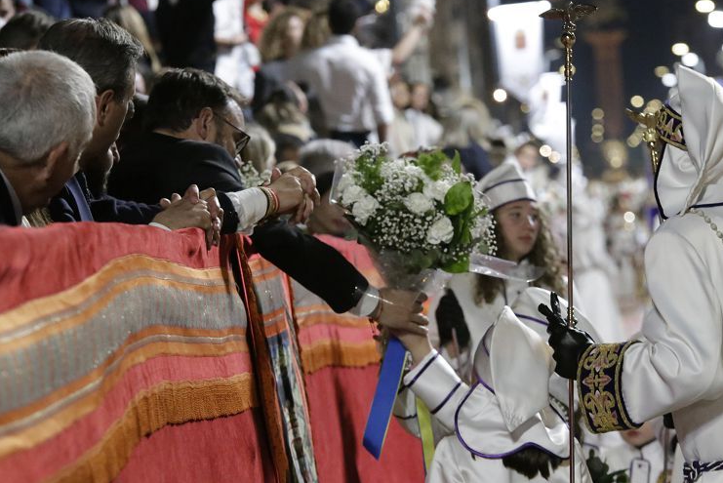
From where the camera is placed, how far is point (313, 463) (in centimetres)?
473

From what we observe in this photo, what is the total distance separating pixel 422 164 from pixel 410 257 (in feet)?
1.14

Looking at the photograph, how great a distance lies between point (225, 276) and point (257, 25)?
34.2 ft

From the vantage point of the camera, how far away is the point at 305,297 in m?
5.45

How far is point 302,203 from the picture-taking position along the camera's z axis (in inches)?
187

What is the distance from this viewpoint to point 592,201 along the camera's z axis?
27.1 meters

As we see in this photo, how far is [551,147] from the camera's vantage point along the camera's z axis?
29.8 meters

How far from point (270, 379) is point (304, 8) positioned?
10.0m

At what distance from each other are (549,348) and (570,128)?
2.86 ft

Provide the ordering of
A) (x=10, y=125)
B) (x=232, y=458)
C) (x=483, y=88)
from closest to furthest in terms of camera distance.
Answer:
(x=10, y=125) → (x=232, y=458) → (x=483, y=88)

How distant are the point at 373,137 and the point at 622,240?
2247 centimetres

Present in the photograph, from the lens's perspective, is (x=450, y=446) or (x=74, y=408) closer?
(x=74, y=408)

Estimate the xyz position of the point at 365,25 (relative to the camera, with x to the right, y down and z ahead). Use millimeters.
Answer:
(64, -3425, 20269)

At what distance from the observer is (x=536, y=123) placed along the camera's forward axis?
24523 mm

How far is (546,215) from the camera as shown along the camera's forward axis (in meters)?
7.12

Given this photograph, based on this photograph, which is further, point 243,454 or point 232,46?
point 232,46

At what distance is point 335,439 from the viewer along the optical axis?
17.9 ft

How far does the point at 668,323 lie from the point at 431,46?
1391 inches

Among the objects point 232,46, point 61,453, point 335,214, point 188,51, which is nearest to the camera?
point 61,453

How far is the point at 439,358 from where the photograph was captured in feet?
15.5

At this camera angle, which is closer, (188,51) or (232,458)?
(232,458)

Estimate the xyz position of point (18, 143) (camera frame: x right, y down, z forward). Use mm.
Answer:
(-883, -251, 3307)

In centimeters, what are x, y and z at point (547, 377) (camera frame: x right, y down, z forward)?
(67, 48, 450)
